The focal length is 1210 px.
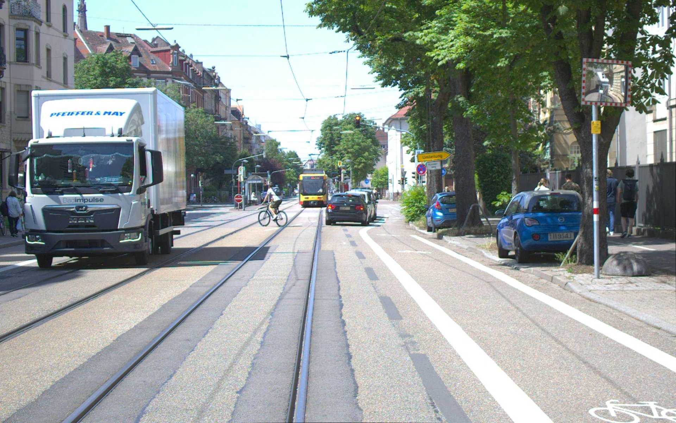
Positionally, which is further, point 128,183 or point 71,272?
point 128,183

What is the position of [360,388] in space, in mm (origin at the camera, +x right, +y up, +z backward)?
(178, -1328, -8912)

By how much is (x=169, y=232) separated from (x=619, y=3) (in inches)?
411

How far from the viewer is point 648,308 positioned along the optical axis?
50.1 ft

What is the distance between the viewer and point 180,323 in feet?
43.9

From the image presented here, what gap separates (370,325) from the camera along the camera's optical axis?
13.1m

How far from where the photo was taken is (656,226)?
33.1 m

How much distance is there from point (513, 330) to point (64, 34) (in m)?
69.2

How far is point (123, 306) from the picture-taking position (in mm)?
15204

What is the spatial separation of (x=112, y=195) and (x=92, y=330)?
11166 mm

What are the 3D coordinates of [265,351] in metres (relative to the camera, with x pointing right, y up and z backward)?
(-0.63, -1.30, -10.98)

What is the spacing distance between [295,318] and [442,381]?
4627mm

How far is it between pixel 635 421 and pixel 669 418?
345 millimetres

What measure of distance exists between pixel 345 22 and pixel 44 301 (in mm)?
29179

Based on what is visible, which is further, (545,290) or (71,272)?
(71,272)

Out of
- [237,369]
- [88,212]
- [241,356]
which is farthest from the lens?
[88,212]

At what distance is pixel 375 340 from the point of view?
1176cm

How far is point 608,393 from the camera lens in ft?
29.7

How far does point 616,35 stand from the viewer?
21.3 meters

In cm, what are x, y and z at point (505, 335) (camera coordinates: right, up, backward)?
(176, -131, -1246)

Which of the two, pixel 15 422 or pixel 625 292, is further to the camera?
pixel 625 292

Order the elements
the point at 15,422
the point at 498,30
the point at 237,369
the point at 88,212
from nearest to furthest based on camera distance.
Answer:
1. the point at 15,422
2. the point at 237,369
3. the point at 88,212
4. the point at 498,30

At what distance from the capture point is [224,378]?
9513 mm
